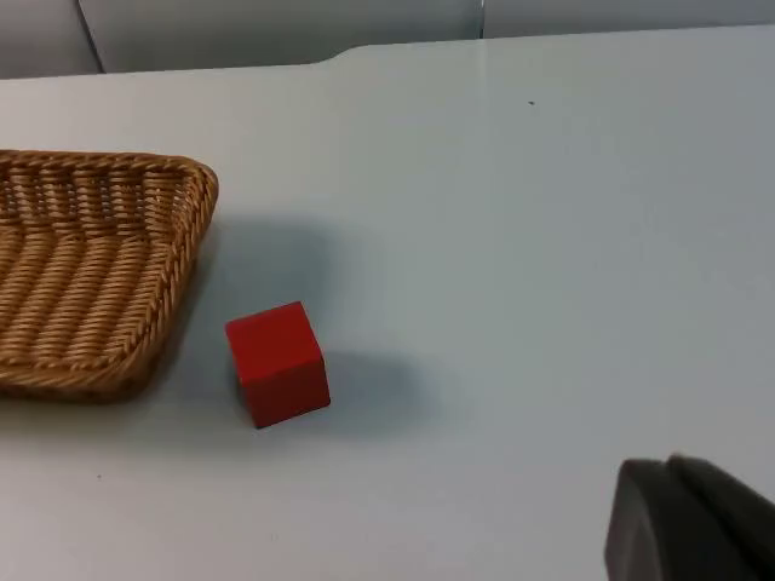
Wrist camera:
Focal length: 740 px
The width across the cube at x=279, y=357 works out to 4.9 cm.
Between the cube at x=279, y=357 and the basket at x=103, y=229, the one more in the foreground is the cube.
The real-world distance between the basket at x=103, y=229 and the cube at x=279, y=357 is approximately 21.9 cm.
